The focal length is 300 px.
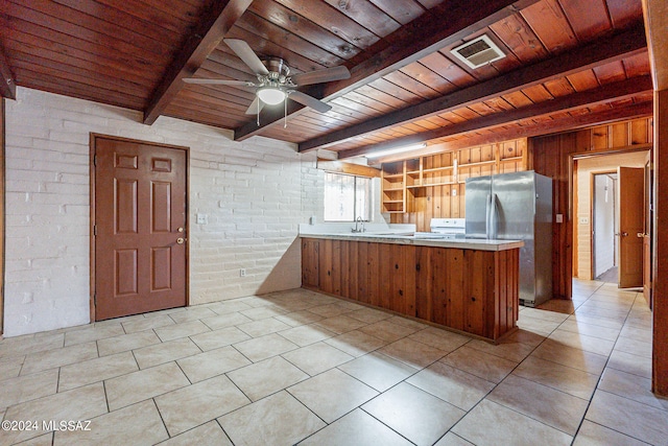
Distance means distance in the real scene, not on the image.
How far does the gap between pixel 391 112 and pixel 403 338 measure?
8.18 ft

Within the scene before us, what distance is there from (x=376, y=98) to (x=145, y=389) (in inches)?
125

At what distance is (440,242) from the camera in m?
3.12

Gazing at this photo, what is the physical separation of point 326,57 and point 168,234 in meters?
2.90

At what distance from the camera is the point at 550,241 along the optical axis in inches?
177

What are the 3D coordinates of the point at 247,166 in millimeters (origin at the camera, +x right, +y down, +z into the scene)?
(-1284, -840, 4508)

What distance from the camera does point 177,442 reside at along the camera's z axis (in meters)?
1.53

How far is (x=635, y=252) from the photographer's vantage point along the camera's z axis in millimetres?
4980

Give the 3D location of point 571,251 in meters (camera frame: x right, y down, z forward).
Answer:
(3.51, 0.42, 4.47)

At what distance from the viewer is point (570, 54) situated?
2254 millimetres

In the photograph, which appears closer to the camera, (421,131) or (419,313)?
(419,313)

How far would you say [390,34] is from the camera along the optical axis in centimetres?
211

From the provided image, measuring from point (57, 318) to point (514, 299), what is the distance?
4719mm

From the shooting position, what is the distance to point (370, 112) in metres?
3.59

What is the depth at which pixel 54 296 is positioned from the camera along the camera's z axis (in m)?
3.11

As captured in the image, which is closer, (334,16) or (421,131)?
(334,16)

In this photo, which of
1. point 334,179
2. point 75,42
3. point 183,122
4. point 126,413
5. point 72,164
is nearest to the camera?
point 126,413

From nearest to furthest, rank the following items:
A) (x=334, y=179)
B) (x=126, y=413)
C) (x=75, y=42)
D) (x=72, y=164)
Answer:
(x=126, y=413) → (x=75, y=42) → (x=72, y=164) → (x=334, y=179)

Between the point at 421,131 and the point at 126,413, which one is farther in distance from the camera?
the point at 421,131

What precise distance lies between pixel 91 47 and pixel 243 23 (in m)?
1.27

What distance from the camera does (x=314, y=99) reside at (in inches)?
102

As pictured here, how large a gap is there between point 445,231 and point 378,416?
463 centimetres

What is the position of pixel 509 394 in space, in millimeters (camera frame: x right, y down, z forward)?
(1139, 1108, 1957)
